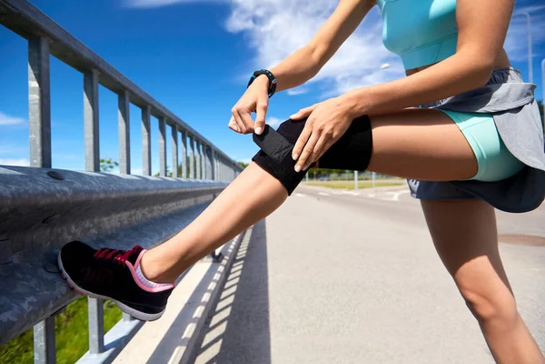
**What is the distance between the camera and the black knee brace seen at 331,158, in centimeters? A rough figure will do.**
approx. 100cm

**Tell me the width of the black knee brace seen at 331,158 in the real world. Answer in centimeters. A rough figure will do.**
approx. 16cm

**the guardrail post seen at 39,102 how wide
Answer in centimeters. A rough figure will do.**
approx. 5cm

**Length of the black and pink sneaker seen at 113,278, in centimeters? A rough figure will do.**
approx. 25cm

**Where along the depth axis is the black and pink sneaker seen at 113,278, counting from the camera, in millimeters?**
approx. 998mm

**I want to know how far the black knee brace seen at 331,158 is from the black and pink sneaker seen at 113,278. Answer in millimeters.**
approx. 526mm

